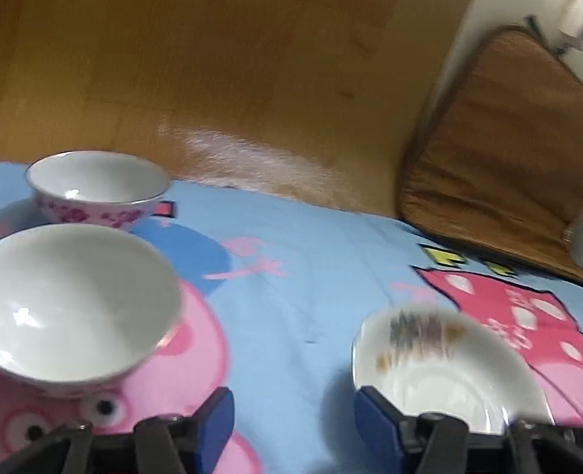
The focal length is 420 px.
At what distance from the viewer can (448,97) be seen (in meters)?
0.458

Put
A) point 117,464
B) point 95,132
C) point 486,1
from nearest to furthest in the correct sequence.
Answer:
point 117,464 < point 95,132 < point 486,1

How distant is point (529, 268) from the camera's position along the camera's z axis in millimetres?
467

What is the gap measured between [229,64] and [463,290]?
304 mm

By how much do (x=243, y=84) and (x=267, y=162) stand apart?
0.282 feet

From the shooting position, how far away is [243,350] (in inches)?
7.90

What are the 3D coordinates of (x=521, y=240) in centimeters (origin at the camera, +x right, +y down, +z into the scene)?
(32.7, -0.4, 54.0)

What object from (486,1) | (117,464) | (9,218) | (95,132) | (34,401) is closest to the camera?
(117,464)

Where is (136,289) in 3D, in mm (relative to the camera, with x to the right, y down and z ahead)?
(-67, 21, 172)

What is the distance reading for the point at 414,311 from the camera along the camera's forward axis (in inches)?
7.52

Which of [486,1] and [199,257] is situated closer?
[199,257]

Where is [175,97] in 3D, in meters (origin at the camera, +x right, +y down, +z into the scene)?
(-0.114, -0.141, 0.393)

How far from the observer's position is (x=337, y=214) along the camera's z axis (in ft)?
1.377

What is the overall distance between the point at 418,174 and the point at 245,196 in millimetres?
230

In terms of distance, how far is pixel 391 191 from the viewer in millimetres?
500

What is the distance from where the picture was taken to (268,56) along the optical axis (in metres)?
0.397

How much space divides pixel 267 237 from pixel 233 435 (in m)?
0.180

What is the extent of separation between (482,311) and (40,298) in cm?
31.1

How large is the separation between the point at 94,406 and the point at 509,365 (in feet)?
0.637

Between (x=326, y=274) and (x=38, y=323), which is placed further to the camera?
(x=326, y=274)

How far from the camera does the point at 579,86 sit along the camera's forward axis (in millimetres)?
469

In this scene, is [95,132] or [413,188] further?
[413,188]

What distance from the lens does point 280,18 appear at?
378 millimetres
